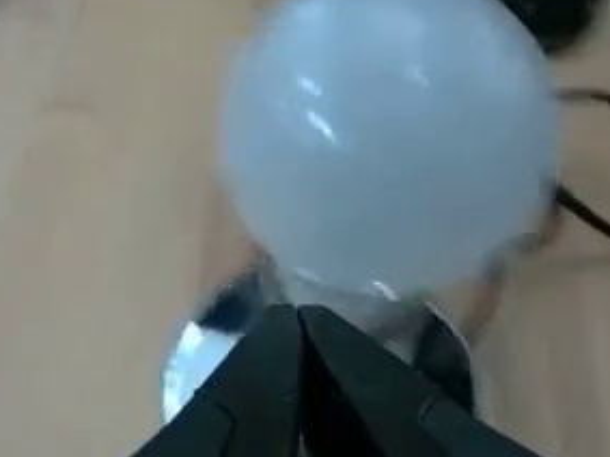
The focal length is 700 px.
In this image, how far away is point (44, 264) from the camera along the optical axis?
24.9 centimetres

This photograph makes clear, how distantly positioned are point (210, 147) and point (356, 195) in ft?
0.583

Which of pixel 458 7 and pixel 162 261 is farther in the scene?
pixel 162 261

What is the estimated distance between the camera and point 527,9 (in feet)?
1.110

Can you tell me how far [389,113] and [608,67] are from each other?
0.265 m

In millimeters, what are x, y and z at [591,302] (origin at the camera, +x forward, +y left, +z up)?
(261, -102, -26)

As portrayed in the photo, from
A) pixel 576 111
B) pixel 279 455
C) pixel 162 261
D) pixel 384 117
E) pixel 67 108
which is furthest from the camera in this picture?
pixel 576 111

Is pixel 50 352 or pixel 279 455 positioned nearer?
pixel 279 455

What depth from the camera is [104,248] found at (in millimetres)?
255

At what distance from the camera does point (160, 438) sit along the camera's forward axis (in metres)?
0.063

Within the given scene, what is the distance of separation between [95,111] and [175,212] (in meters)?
0.068

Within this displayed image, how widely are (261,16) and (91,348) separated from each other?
196 millimetres

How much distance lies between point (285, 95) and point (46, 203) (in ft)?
0.567

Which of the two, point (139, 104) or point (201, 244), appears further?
point (139, 104)

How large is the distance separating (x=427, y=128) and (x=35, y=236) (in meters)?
0.182

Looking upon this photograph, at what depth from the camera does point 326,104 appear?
0.400ft

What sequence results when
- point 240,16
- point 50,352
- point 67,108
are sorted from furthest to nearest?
point 240,16, point 67,108, point 50,352

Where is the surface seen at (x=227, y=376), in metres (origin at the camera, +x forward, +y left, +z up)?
(0.078, 0.009, -0.017)

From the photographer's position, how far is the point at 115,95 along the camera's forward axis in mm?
306

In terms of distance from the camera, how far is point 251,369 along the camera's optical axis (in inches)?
3.15

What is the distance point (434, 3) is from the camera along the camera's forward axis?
0.130 meters

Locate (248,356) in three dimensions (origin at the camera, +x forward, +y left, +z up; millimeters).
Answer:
(84, 7, -15)

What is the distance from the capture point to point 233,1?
0.356 meters
